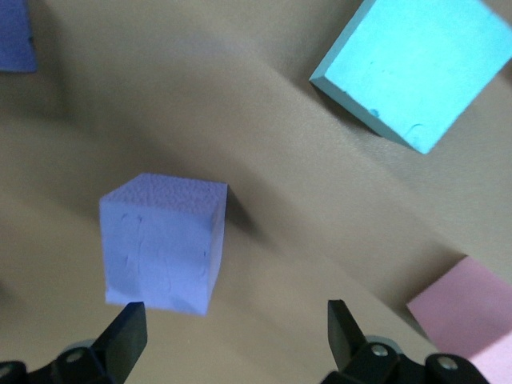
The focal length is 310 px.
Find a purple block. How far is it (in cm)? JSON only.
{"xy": [162, 222], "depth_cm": 16.1}
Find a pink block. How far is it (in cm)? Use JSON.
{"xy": [462, 311], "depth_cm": 19.6}
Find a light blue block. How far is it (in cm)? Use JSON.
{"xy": [410, 62], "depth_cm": 13.4}
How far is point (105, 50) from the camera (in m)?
0.188
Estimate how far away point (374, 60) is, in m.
0.135
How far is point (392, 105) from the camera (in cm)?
14.0
